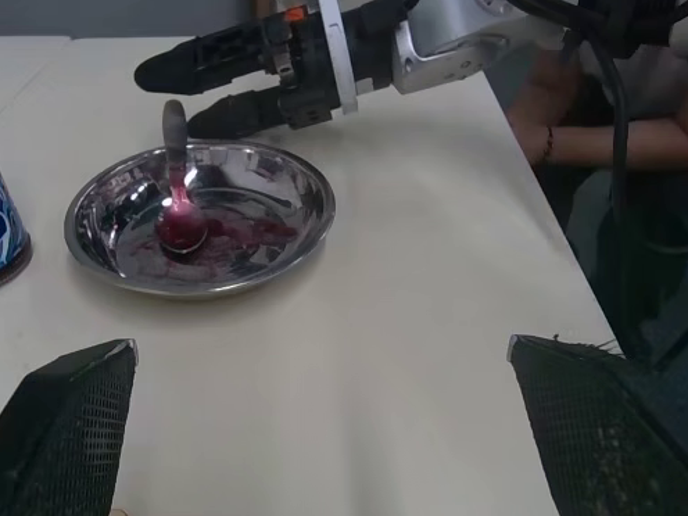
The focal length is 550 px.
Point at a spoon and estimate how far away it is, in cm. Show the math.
Location: (183, 228)
Opposite edges: (181, 104), (181, 254)
Size in the image = 254 − 104 = 150 px
True size ≈ 8.0 cm
Depth = focal length × true size / size in the image = 550 × 8.0 / 150 = 29.3 cm
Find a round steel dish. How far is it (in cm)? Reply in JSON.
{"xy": [267, 201], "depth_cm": 31.9}
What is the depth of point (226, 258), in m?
0.29
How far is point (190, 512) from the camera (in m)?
0.19
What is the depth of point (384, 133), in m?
0.39
